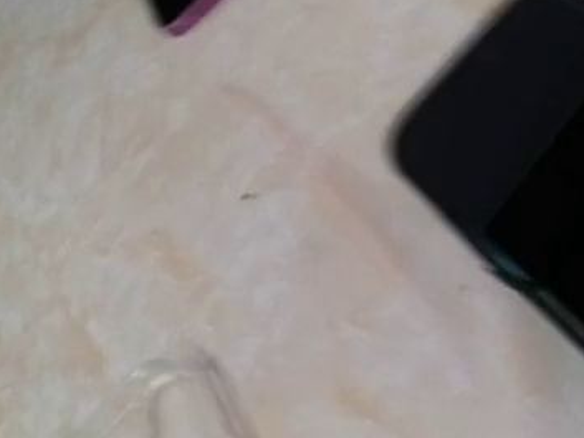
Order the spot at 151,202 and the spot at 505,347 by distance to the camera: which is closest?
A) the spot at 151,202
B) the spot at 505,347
B
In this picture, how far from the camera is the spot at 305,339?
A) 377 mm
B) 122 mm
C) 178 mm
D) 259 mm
D
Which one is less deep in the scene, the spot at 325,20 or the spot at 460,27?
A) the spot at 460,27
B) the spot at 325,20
A
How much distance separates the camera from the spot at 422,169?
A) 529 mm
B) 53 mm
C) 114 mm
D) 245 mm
D
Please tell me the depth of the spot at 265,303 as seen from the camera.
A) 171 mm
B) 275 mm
B
